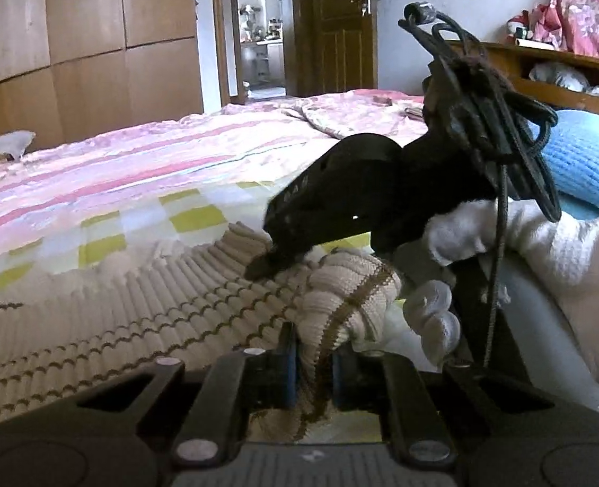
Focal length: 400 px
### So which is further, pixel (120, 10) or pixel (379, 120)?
Pixel (120, 10)

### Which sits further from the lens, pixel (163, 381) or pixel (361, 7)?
Pixel (361, 7)

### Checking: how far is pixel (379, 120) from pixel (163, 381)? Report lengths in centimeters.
Approx. 92.8 cm

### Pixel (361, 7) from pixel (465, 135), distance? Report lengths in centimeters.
Approx. 261.5 cm

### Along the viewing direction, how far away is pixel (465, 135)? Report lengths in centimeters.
Approx. 14.5 cm

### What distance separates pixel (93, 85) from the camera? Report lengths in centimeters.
Approx. 181.9 cm

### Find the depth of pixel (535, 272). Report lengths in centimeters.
Approx. 14.3 cm

